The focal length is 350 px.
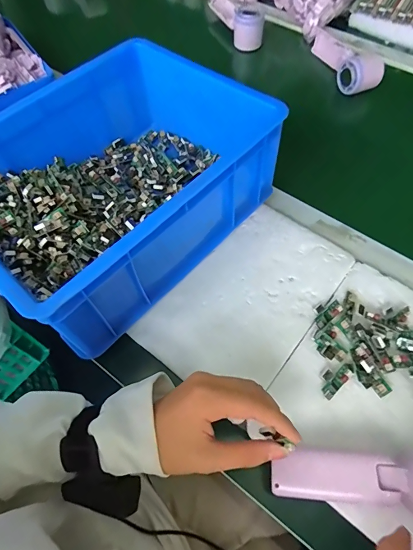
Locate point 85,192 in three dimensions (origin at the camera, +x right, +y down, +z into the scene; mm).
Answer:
(-143, -99, 415)

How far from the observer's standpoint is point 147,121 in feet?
1.758

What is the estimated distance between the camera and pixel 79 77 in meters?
0.428

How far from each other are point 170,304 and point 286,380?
0.506 feet

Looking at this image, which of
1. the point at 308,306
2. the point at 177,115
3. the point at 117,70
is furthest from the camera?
the point at 177,115

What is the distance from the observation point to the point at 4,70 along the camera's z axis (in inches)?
21.32

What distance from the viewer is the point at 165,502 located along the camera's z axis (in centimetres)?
42.6

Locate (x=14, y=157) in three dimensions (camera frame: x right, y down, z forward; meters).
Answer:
(-0.238, -0.146, 0.432)

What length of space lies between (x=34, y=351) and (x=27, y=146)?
0.421 meters

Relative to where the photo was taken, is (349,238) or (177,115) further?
(177,115)

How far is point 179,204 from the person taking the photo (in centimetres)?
32.0

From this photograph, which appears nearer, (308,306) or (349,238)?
(308,306)

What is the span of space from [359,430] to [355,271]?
0.182 meters

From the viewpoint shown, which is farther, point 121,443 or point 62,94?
point 62,94

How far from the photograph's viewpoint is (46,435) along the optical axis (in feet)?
0.970

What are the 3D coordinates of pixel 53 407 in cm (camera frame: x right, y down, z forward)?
(-13.9, 12.1, 31.7)

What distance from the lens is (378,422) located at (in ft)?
1.148

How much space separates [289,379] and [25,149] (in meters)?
0.418

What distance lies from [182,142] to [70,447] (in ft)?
1.387

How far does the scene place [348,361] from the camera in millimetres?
371

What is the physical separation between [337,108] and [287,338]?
0.496m

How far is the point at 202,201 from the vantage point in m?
0.354

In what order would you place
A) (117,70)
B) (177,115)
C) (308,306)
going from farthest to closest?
(177,115), (117,70), (308,306)
